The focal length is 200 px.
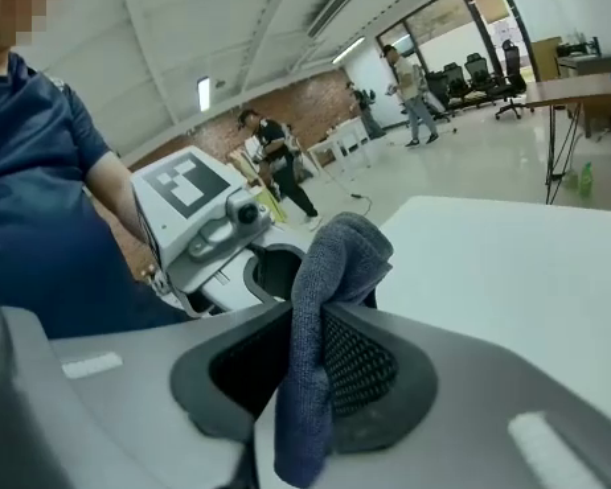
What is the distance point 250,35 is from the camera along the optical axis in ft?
6.544

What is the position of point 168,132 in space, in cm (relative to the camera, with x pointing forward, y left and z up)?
(321.1, 282.3, 213.6)

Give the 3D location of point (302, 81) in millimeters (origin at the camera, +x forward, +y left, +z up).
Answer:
(3638, 108, 3691)

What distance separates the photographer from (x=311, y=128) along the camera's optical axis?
3990 mm

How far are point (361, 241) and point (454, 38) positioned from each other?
5.358 m

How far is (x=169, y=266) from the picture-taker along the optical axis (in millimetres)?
138

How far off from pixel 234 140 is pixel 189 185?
429.8cm

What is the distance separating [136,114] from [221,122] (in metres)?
1.657

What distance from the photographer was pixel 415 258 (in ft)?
0.995

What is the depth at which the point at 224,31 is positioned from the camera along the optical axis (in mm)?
1684

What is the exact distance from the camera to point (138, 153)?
3.110 meters

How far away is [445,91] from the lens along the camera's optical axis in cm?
279.9

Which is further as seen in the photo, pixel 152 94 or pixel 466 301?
pixel 152 94

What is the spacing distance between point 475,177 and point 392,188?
0.929m

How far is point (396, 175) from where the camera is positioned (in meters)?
2.396

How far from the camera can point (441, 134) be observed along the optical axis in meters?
2.573

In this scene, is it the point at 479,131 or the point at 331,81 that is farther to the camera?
the point at 331,81

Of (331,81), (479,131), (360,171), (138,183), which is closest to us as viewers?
(138,183)

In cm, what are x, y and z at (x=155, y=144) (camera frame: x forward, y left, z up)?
(318.7, 307.5, 187.4)

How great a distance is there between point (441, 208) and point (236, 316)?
1.372 ft

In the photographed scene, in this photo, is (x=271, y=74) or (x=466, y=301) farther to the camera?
(x=271, y=74)

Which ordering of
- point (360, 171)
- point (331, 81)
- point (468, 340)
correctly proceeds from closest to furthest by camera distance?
point (468, 340)
point (360, 171)
point (331, 81)

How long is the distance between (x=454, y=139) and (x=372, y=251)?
328.7 centimetres
